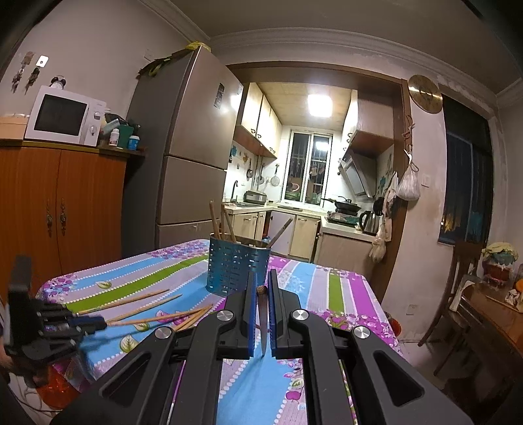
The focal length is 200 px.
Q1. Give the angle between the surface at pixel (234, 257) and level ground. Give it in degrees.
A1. 89

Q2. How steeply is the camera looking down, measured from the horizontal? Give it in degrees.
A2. 5

